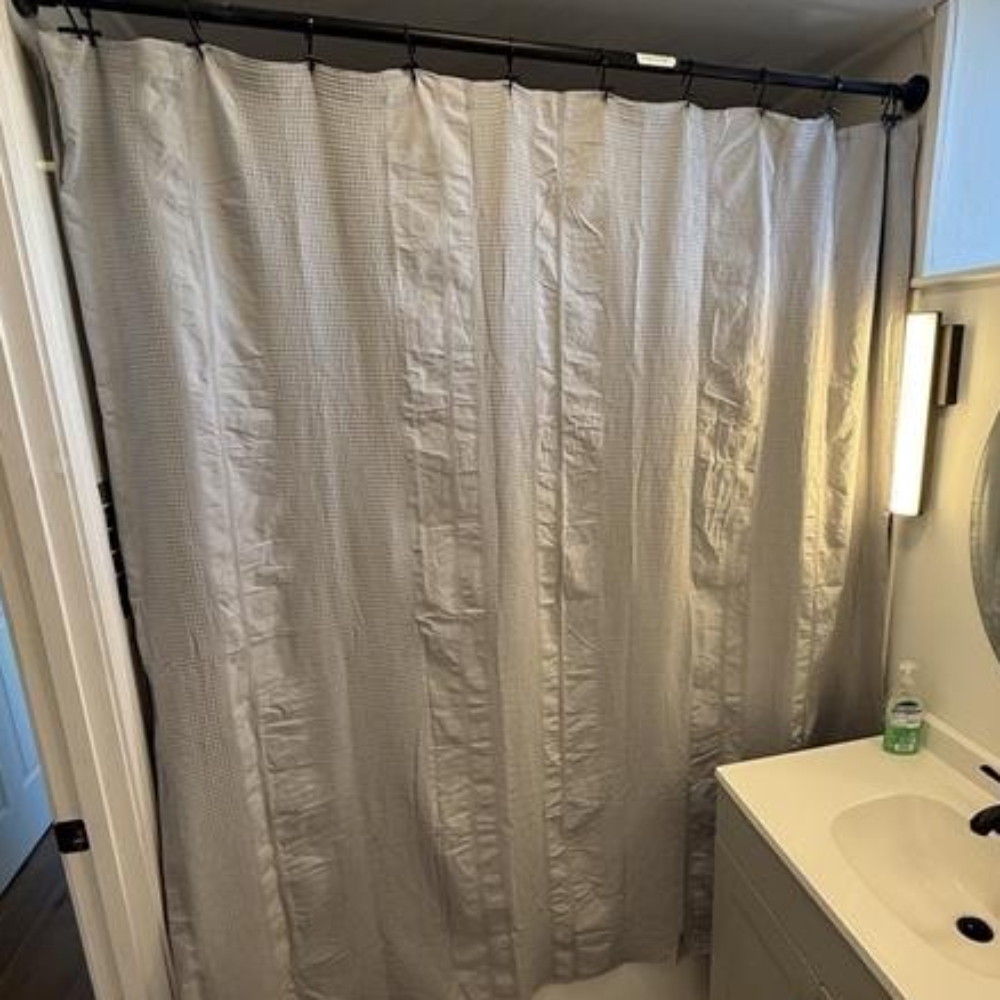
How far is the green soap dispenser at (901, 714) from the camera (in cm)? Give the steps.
Endpoints: (910, 661), (901, 756)
Real span: about 20.5 cm
Apparent span = sqrt((910 - 901)^2 + (756 - 661)^2) = 95 px
Focal length: about 750 px
Distance = focal length * real span / apparent span = 750 * 20.5 / 95 = 161.8 cm
